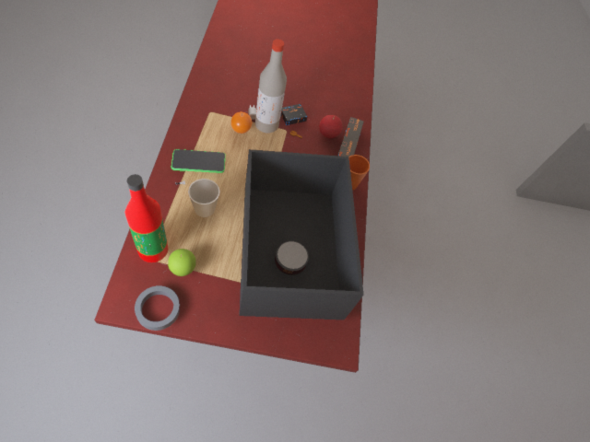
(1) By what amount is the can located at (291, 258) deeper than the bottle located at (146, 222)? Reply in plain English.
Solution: 0.18 meters more distance.
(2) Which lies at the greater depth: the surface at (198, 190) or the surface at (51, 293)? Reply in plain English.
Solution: The surface at (51, 293) is further.
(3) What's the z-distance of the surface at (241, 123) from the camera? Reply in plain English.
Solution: Roughly 1.31 meters from the viewpoint.
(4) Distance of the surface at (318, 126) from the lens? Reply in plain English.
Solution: 1.42 meters.
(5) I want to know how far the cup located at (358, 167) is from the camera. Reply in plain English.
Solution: Its depth is about 1.28 meters.
